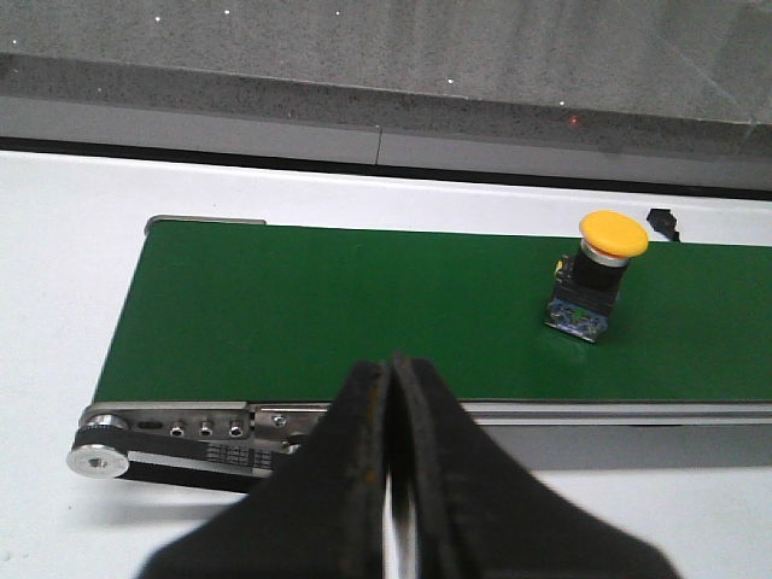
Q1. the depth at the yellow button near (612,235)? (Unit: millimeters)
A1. Looks like 335 millimeters.

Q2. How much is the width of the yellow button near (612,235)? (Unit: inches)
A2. Approximately 1.5 inches.

